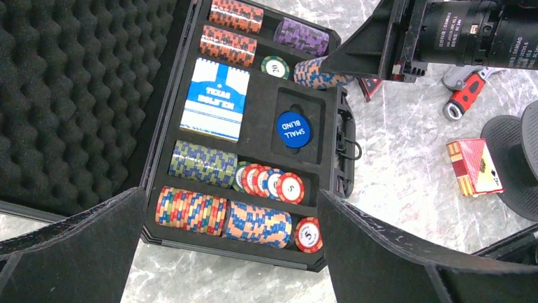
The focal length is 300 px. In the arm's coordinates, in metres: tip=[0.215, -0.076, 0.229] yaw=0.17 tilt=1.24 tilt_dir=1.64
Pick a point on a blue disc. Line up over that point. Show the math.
Blue disc: pixel (293, 127)
Spot straight below the gripper: (189, 231)
Gap right in the image ≈ 0.125 m
Gap up in the image ≈ 0.137 m
Image right, in the arm's axes = (cos(yaw), sin(yaw)) = (cos(0.17), sin(0.17)) = (0.986, 0.169)
Image up, in the arm's axes = (-sin(yaw), cos(yaw)) = (-0.169, 0.986)
Move = gap right × image right + gap up × image up = 0.125 × (0.986, 0.169) + 0.137 × (-0.169, 0.986) = (0.100, 0.156) m
New position = tip + move = (0.215, -0.076) + (0.100, 0.156) = (0.315, 0.080) m
Length of the move = √(0.100² + 0.156²) = 0.185 m
Lined up before the move (within 0.02 m)? 0.185 ≥ 0.02, so no
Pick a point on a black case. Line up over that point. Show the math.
Black case: pixel (274, 92)
Spot straight below the gripper: (189, 231)
Gap right in the image ≈ 0.093 m
Gap up in the image ≈ 0.172 m
Image right, in the arm's axes = (cos(yaw), sin(yaw)) = (cos(0.17), sin(0.17)) = (0.986, 0.169)
Image up, in the arm's axes = (-sin(yaw), cos(yaw)) = (-0.169, 0.986)
Move = gap right × image right + gap up × image up = 0.093 × (0.986, 0.169) + 0.172 × (-0.169, 0.986) = (0.063, 0.185) m
New position = tip + move = (0.215, -0.076) + (0.063, 0.185) = (0.278, 0.109) m
Length of the move = √(0.063² + 0.185²) = 0.195 m
Lined up before the move (within 0.02 m)? 0.195 ≥ 0.02, so no
